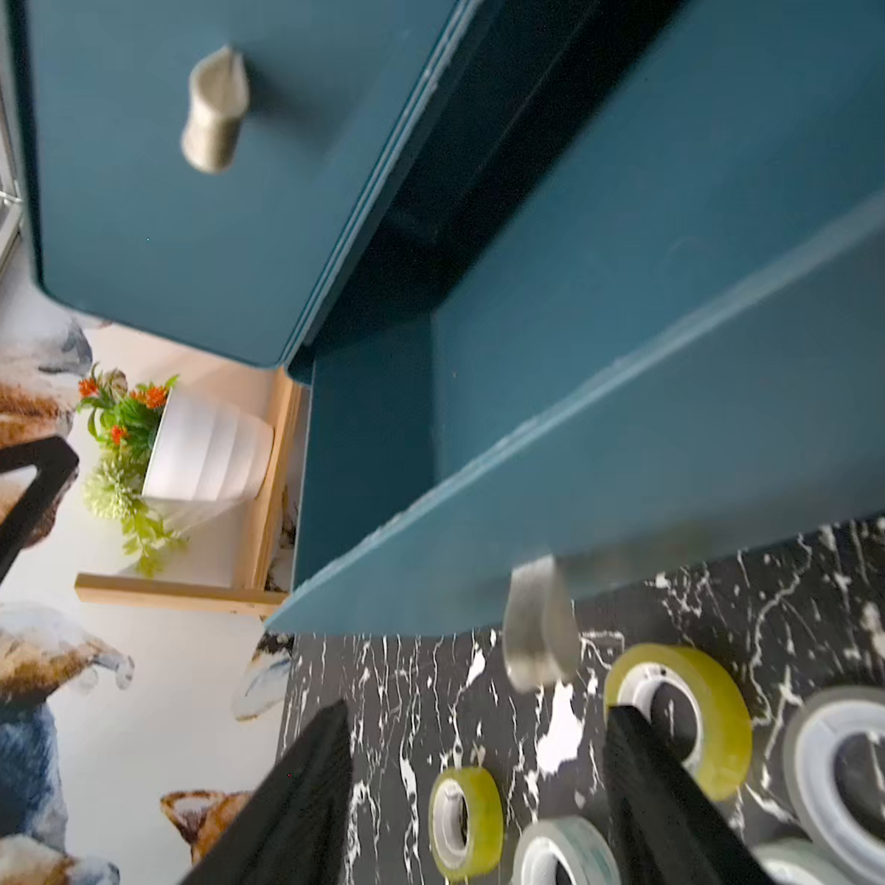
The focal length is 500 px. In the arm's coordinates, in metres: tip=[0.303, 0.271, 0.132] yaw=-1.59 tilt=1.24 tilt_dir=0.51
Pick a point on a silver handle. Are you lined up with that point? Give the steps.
Silver handle: at (540, 620)
Spot straight below the gripper: (786, 735)
Error right in the picture ≈ 0.015 m (as if seen from straight overhead; perspective puts the point's pixel left of the landing spot)
Error up in the picture ≈ 0.017 m
Picture right, in the arm's axes = (cos(yaw), sin(yaw)) = (cos(-1.59), sin(-1.59)) = (-0.019, -1.000)
Picture up, in the arm's axes = (-sin(yaw), cos(yaw)) = (1.000, -0.019)
Move = error right × picture right + error up × picture up = 0.015 × (-0.019, -1.000) + 0.017 × (1.000, -0.019) = (0.017, -0.015) m
New position = tip + move = (0.303, 0.271) + (0.017, -0.015) = (0.320, 0.256) m
Length of the move = √(0.017² + (-0.015)²) = 0.023 m
Lined up (within 0.02 m)? 0.023 ≥ 0.02, so no
